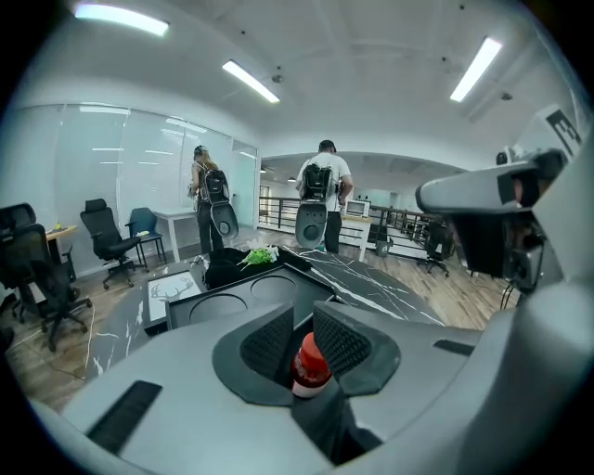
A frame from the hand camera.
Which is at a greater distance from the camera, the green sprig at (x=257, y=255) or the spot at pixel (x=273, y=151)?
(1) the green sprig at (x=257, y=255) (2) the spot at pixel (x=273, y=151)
(2) the spot at pixel (x=273, y=151)
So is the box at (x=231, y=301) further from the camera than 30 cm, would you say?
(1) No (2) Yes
(1) No
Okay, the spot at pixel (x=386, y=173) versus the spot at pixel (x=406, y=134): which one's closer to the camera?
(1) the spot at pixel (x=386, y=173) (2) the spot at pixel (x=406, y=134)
(2) the spot at pixel (x=406, y=134)
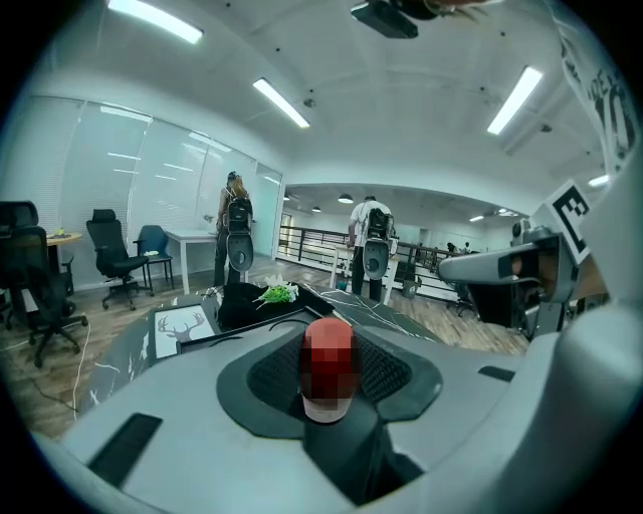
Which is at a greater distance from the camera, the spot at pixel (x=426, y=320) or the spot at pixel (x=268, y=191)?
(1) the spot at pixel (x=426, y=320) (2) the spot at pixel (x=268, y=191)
(2) the spot at pixel (x=268, y=191)
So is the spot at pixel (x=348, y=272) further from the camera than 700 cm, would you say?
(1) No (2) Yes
(1) No
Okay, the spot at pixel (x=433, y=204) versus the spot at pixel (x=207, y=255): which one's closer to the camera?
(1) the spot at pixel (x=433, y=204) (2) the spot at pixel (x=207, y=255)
(2) the spot at pixel (x=207, y=255)
